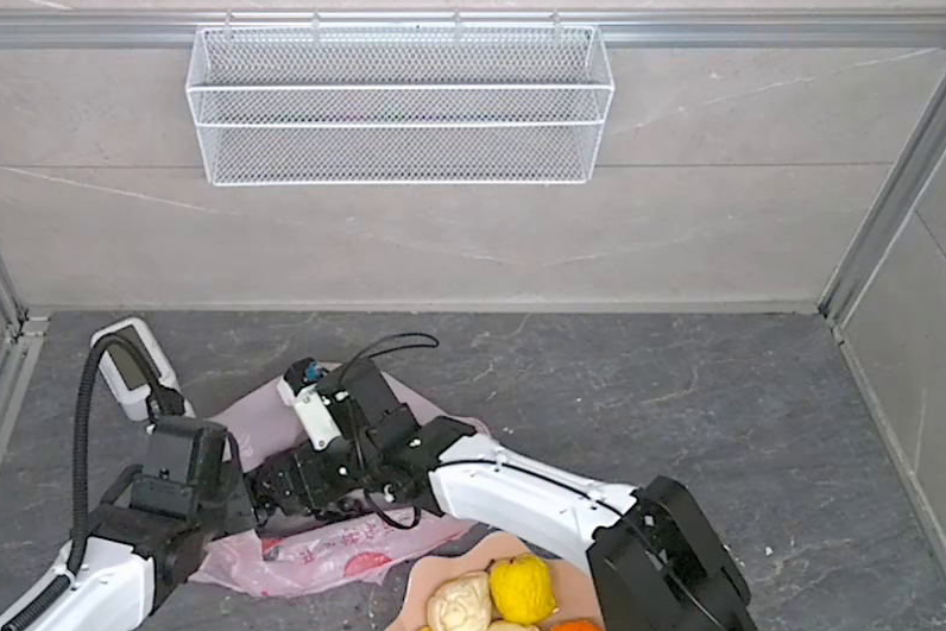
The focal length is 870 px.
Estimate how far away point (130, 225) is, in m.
1.16
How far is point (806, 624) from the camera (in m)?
0.94
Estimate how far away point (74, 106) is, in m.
1.02
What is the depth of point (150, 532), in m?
0.63
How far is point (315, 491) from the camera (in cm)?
88.8
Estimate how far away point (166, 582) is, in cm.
63.7
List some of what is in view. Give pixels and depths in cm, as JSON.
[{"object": "white wire mesh basket", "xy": [259, 117], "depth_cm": 90.1}]
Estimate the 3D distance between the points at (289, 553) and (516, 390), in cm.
41.1
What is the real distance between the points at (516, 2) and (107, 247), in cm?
62.0
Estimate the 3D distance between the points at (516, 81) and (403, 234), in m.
0.26
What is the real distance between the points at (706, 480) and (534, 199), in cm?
41.3
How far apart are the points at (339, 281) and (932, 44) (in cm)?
76.4
